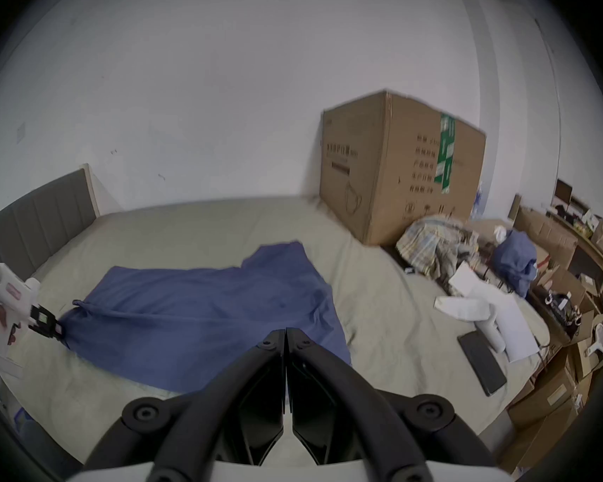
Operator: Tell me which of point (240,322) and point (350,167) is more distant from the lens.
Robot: point (350,167)
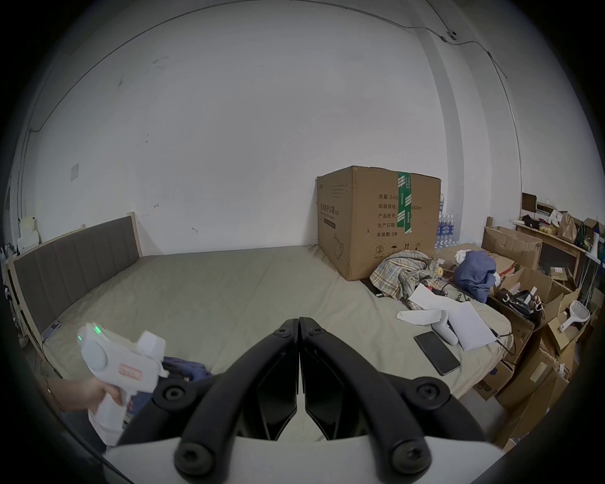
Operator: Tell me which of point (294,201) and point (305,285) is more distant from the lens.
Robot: point (294,201)
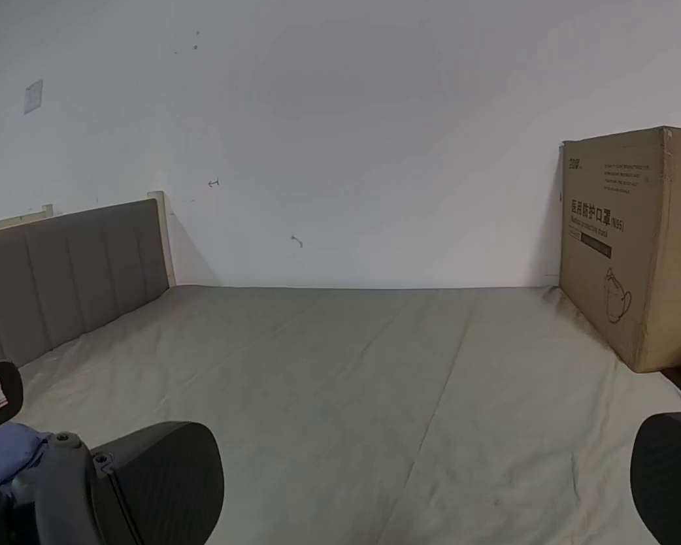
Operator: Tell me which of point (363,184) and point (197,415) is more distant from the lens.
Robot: point (363,184)
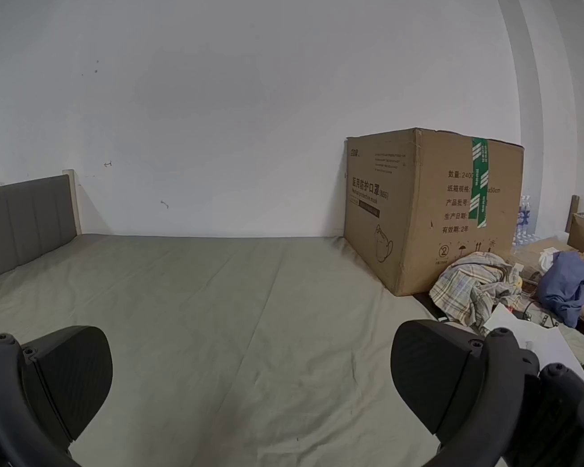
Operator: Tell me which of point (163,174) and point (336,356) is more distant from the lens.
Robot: point (163,174)
